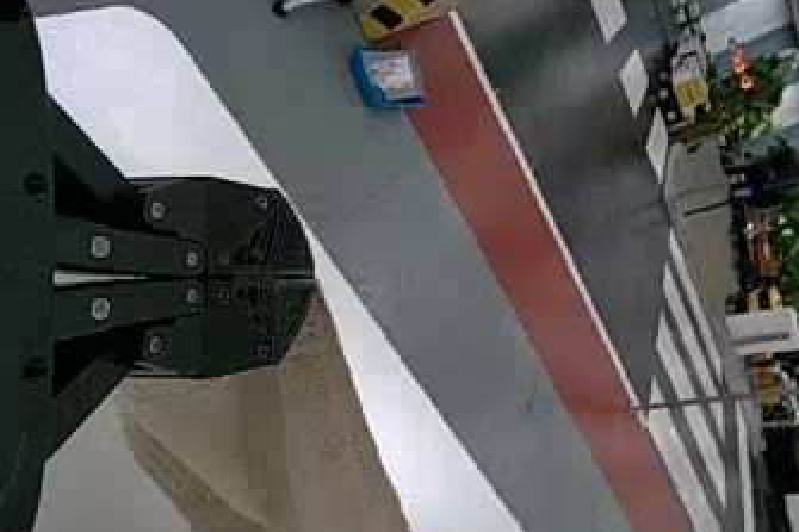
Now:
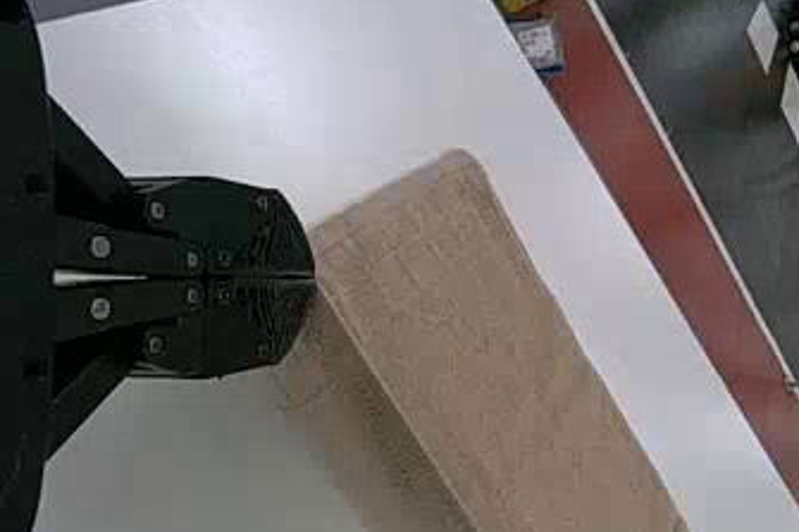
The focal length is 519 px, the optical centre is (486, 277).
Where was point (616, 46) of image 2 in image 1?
[485, 82]
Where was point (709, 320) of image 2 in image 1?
[559, 351]
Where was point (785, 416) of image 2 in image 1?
[628, 438]
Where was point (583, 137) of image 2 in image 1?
[441, 169]
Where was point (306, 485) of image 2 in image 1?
out of view
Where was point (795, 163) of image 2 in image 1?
[656, 201]
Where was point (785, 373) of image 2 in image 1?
[631, 398]
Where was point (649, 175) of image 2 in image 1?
[510, 209]
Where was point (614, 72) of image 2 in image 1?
[481, 107]
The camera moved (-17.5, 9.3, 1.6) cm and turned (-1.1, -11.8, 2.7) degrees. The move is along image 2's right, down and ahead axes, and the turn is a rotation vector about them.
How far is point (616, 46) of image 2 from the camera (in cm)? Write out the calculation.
Match in image 1: (485, 82)
Lens distortion: small
Corrected for the turn = (485, 82) rotated by (1.1, 11.8, -2.7) degrees = (584, 64)
Parallax in x = 584 - 616 = -32 px
Pixels from centre = 584 - 486 = 98 px
Depth = (focal length × move right - pixels from centre × move ahead) / parallax = (519 × (-17.5) - 98 × 1.6) / (-32) = (-9082.5 - 156.8) / (-32) = -9239.3 / (-32) = 288.7 cm
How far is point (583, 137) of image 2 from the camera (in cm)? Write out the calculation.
Match in image 1: (441, 169)
Lens distortion: small
Corrected for the turn = (441, 169) rotated by (1.1, 11.8, -2.7) degrees = (543, 158)
Parallax in x = 543 - 583 = -40 px
Pixels from centre = 543 - 486 = 57 px
Depth = (focal length × move right - pixels from centre × move ahead) / parallax = (519 × (-17.5) - 57 × 1.6) / (-40) = (-9082.5 - 91.2) / (-40) = -9173.7 / (-40) = 229.3 cm
